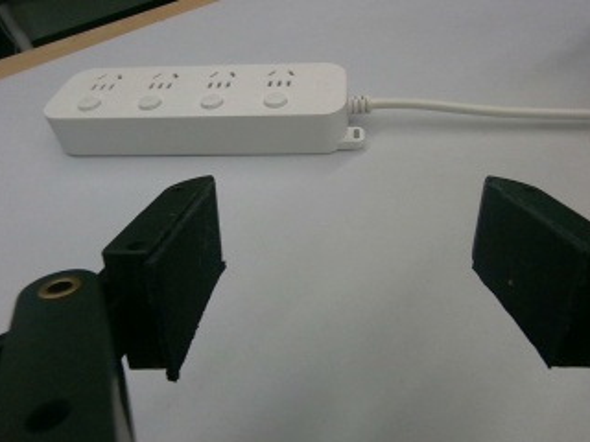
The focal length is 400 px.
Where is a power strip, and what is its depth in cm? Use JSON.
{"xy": [246, 109], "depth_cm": 25.3}
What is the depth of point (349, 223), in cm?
22.4
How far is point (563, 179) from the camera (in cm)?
24.1
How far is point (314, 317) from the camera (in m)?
0.18
